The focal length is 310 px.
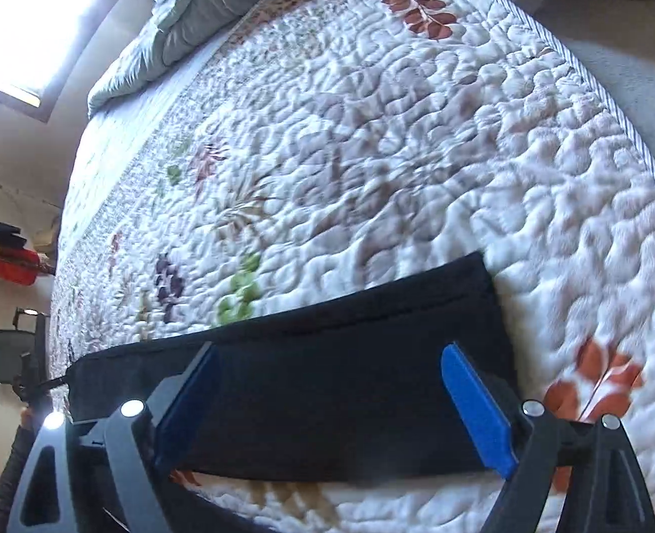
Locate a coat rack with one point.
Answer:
[10,255]

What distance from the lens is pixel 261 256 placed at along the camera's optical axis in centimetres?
22.9

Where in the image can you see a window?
(6, 11)

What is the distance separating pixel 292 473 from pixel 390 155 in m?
0.220

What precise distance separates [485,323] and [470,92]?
145 millimetres

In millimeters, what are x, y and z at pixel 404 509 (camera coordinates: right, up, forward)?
(44, -142, 134)

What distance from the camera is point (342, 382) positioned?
168mm

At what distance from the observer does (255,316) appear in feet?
0.722

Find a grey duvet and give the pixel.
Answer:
[202,1]

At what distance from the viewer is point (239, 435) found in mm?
198

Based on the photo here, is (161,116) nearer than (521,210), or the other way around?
(521,210)

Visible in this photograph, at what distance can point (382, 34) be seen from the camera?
0.693ft

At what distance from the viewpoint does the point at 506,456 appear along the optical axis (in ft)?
0.193

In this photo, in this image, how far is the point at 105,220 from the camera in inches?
22.58

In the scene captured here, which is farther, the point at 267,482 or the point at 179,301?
the point at 179,301

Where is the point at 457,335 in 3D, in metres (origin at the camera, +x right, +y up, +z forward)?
(0.066, -0.035, 0.143)

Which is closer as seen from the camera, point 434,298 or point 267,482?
point 434,298

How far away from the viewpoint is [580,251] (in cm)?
11.5

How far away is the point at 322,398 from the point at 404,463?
0.062 m

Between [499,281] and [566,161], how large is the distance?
0.079 meters
